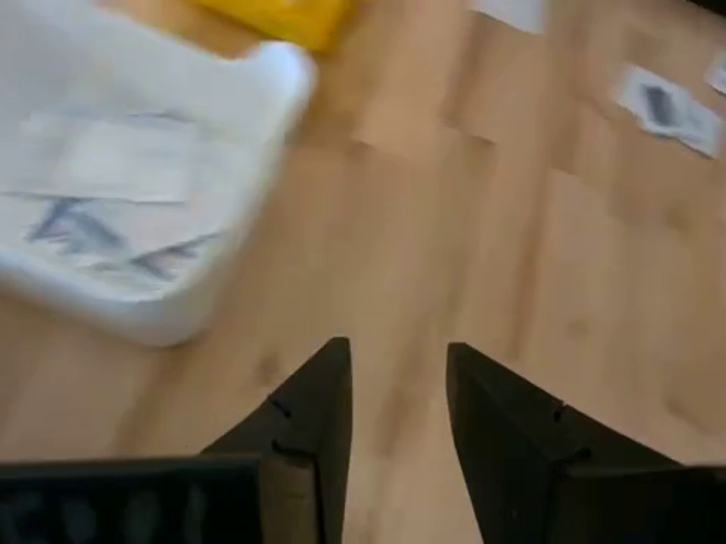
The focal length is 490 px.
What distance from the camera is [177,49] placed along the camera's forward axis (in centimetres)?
23.6

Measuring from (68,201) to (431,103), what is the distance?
0.230m

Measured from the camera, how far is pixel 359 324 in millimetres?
256

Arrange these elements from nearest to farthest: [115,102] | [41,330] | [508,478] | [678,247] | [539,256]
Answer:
[508,478] → [41,330] → [115,102] → [539,256] → [678,247]

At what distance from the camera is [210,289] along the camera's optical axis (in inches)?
8.07

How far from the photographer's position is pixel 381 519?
0.717 ft

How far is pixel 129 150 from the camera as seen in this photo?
0.845 feet

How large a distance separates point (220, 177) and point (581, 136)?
25.7 centimetres

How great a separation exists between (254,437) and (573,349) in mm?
254

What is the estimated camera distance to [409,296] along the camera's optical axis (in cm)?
26.9

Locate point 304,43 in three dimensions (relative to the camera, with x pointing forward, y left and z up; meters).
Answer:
(0.323, 0.038, 0.151)

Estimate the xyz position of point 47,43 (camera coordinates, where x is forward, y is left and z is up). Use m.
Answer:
(0.254, 0.165, 0.120)

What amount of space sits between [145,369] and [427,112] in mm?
235

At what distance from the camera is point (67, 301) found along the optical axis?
0.187 meters

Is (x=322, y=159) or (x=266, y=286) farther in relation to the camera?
(x=322, y=159)

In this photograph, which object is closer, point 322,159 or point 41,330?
point 41,330

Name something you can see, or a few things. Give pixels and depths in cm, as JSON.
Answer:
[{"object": "white bin", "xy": [102, 168], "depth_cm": 25.0}]

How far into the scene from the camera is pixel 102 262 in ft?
0.756
